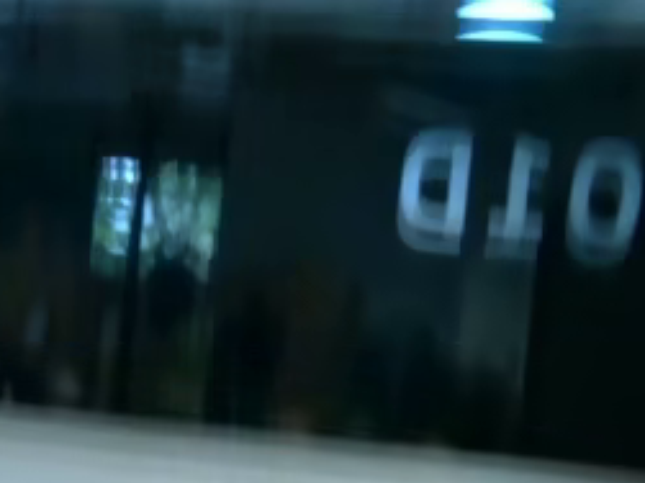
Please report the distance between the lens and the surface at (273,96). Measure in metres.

Approx. 0.862 metres.

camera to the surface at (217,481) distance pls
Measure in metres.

Approx. 0.782 metres.

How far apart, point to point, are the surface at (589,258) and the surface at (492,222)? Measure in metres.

Approx. 0.096 metres.

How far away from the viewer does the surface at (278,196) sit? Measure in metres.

Approx. 0.856 metres.

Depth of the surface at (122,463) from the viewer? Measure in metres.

Approx. 0.774 metres.

